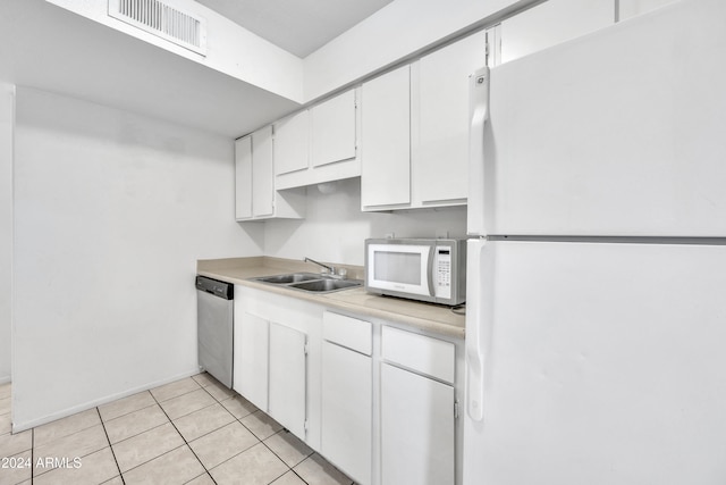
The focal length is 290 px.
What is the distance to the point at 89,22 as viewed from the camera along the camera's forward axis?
1.29m

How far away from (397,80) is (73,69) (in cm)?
186

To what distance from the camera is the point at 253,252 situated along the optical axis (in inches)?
118

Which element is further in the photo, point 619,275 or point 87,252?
point 87,252

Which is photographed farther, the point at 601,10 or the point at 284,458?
the point at 284,458

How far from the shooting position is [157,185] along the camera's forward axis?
93.8 inches

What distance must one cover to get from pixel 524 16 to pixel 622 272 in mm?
1115

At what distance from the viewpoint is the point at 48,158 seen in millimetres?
1921

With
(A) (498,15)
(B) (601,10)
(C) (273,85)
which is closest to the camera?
(B) (601,10)

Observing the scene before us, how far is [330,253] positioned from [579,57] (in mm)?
1965

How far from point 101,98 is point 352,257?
2071 mm

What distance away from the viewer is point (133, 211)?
2.27 m

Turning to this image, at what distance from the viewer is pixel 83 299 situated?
2.06 m

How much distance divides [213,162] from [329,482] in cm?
262

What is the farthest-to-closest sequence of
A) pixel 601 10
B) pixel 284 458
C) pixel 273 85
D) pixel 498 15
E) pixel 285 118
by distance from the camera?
pixel 285 118 > pixel 273 85 > pixel 284 458 > pixel 498 15 > pixel 601 10

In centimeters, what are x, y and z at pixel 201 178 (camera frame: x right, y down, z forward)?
(-146, -58, 263)

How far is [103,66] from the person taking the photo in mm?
1634

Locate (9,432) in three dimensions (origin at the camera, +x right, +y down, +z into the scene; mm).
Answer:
(-2209, 1184, 1815)

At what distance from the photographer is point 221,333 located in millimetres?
2242

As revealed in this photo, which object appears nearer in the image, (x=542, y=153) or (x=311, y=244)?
(x=542, y=153)

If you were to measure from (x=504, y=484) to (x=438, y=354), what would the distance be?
382mm

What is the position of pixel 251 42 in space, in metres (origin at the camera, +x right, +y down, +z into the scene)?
(-0.70, -1.24, 1.81)

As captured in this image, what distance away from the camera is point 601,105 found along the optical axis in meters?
0.63
